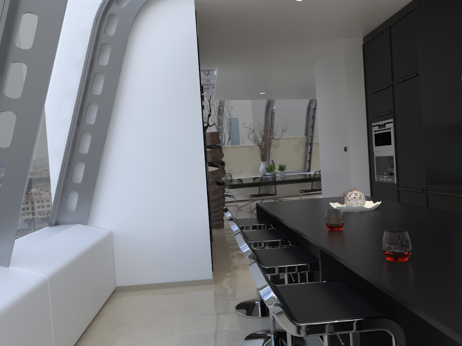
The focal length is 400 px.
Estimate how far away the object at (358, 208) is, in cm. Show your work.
Endpoints: (330, 205), (380, 203)
Real size ≈ 35.5 cm
Size in pixels = sqrt((380 - 330)^2 + (205 - 203)^2) = 50 px
Distance = focal length * real size / size in pixels = 400 * 35.5 / 50 = 284.0 cm
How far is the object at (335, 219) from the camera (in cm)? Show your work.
Endpoints: (334, 208), (334, 230)
Real size ≈ 11.4 cm
Size in pixels = 230 - 208 = 22 px
Distance = focal length * real size / size in pixels = 400 * 11.4 / 22 = 207.3 cm
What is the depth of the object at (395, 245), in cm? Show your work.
Endpoints: (396, 229), (396, 261)
Real size ≈ 11.7 cm
Size in pixels = 261 - 229 = 32 px
Distance = focal length * real size / size in pixels = 400 * 11.7 / 32 = 146.2 cm
